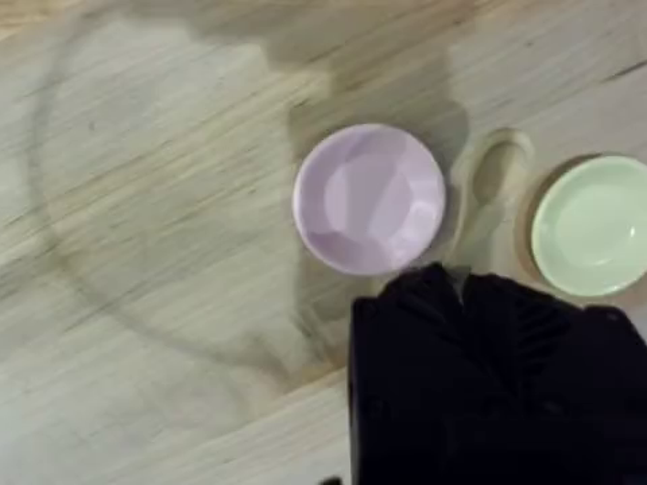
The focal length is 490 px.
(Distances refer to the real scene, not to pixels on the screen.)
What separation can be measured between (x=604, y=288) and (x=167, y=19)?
27.2 cm

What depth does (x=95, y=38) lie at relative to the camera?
234 mm

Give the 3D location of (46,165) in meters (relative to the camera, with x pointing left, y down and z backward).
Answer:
(0.137, -0.038, -0.248)

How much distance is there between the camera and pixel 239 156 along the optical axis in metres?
0.253

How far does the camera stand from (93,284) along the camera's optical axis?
0.875 ft

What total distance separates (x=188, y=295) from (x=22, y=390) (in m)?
0.109

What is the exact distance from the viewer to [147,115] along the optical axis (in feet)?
0.802

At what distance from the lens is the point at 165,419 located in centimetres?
29.2

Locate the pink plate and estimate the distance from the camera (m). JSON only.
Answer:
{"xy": [370, 198], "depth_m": 0.258}

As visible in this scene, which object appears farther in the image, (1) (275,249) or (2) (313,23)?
(1) (275,249)

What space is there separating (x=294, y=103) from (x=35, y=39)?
0.399 feet

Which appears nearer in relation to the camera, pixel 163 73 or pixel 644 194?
pixel 163 73

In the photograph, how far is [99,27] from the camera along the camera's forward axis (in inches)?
9.15

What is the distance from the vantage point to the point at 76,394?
28.4 cm

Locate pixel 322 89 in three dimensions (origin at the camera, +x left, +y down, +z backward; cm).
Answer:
(0.0, -7.6, -24.6)

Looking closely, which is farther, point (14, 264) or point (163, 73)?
point (14, 264)

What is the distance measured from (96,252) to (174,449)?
5.06 inches

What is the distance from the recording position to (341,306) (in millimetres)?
279

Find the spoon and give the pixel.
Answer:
(487,189)
